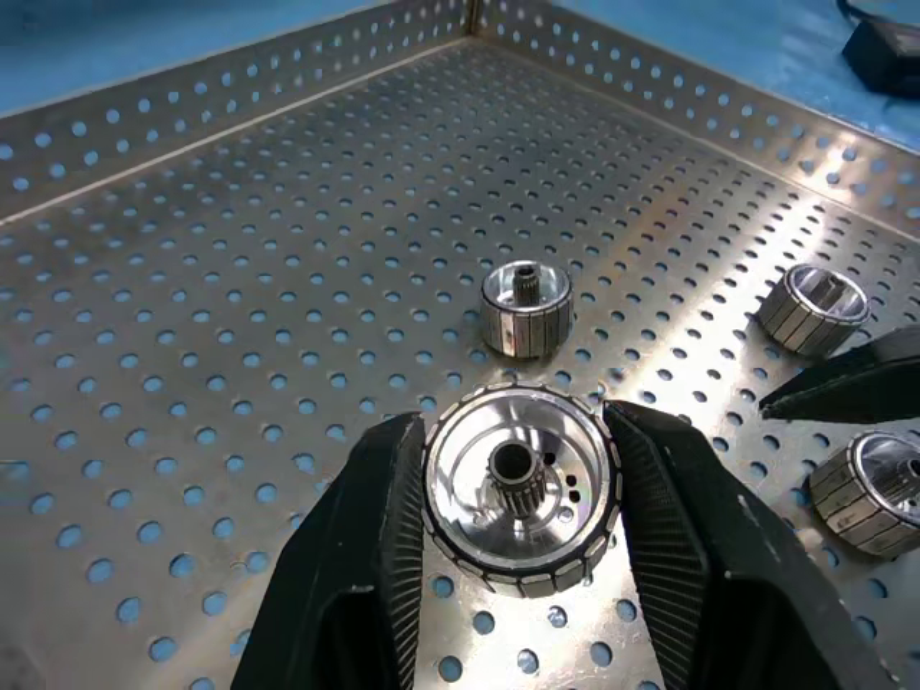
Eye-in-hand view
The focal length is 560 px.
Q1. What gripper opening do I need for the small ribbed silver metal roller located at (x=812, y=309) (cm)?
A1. roughly 4.0cm

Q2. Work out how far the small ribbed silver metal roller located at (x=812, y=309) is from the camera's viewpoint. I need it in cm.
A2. Estimated at 23.1cm.

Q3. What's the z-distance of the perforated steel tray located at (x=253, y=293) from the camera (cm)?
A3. 23.2cm, roughly.

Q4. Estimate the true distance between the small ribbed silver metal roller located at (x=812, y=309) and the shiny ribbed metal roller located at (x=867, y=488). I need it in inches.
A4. The distance is about 3.3in.

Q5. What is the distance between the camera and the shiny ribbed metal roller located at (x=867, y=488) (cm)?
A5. It's about 17.7cm away.

